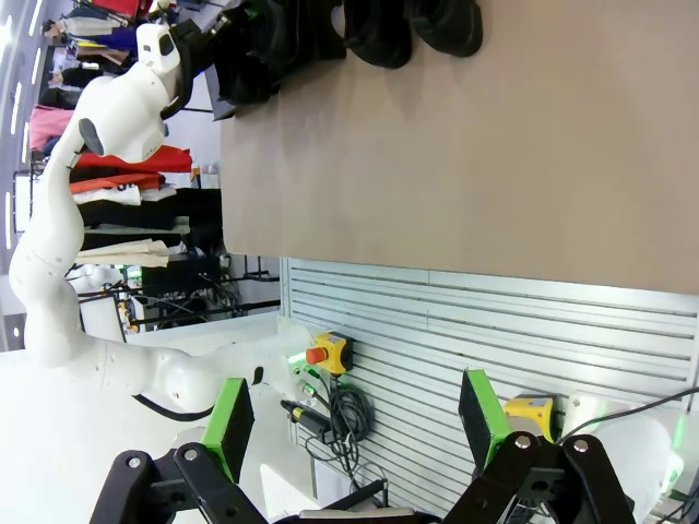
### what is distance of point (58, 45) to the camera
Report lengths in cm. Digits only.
321.9

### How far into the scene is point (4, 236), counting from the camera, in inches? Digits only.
107.8

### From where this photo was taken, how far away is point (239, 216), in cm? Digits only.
98.9

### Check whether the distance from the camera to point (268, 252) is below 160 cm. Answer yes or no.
yes

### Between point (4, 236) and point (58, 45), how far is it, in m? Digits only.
2.387

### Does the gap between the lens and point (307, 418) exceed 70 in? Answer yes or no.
no

